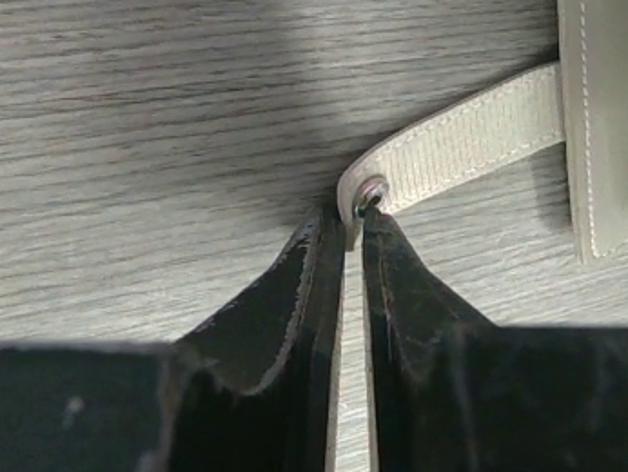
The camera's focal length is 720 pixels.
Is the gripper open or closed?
The gripper is nearly closed, with just a narrow gap between its fingers.
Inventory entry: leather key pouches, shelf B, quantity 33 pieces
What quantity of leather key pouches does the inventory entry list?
The entry lists 33 pieces.
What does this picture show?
Two dark gripper fingers are at the end of a beige strap with a metal snap, which is attached to a beige stitched item on a grey wood-grain surface.
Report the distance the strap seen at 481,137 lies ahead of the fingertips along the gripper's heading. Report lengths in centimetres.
About 1.8 cm, forward only.
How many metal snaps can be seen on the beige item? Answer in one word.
One
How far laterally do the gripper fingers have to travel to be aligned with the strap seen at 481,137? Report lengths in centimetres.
2.9 cm to the right, roughly.
